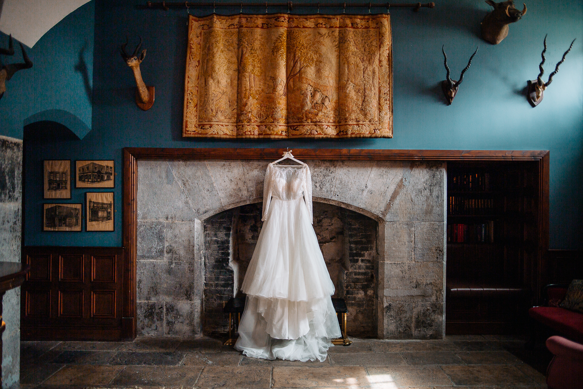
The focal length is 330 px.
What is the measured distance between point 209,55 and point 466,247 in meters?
3.79

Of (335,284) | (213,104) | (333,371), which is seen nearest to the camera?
(333,371)

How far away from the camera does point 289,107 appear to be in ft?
11.3

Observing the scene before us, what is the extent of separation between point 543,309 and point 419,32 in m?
3.00

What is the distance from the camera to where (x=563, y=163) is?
139 inches

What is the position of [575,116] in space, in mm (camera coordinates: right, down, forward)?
(3027, -829, 3510)

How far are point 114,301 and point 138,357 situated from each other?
2.30 feet

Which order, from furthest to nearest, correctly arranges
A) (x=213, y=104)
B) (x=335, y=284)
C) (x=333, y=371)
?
(x=335, y=284) > (x=213, y=104) > (x=333, y=371)

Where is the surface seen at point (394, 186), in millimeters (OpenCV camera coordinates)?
(1100, -86, 3518)

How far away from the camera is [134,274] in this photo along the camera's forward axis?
138 inches

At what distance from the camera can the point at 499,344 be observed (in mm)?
3420

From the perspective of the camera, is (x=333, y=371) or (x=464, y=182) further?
(x=464, y=182)

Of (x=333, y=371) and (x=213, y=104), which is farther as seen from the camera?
(x=213, y=104)

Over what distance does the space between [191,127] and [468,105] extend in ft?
9.63

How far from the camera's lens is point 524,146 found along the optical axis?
3504 mm

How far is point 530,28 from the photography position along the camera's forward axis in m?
3.51

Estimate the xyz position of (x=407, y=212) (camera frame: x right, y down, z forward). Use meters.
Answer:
(1.24, 0.19, 3.53)

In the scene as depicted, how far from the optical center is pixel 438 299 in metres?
3.50

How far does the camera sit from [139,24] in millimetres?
3502

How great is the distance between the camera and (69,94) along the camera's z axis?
319 centimetres

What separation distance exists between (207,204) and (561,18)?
4.27 meters

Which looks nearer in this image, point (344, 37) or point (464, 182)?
point (344, 37)

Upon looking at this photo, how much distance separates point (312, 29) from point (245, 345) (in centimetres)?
328
